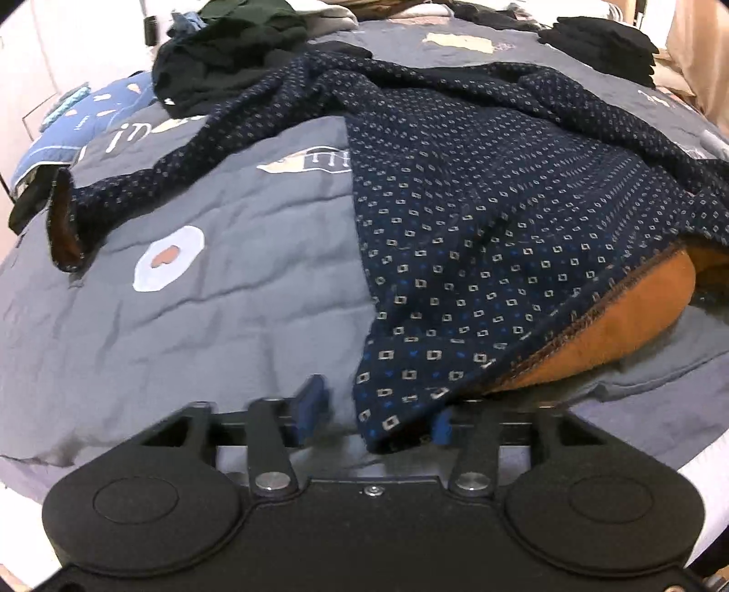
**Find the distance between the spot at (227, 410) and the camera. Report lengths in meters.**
0.158 meters

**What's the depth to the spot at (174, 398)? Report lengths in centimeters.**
16.2 centimeters

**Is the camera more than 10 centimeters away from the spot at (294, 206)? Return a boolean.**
true

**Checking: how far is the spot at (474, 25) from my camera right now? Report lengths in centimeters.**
93.0 centimeters

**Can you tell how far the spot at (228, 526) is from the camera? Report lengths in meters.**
0.044 meters

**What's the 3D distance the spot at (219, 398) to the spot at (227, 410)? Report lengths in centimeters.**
0.9 centimeters

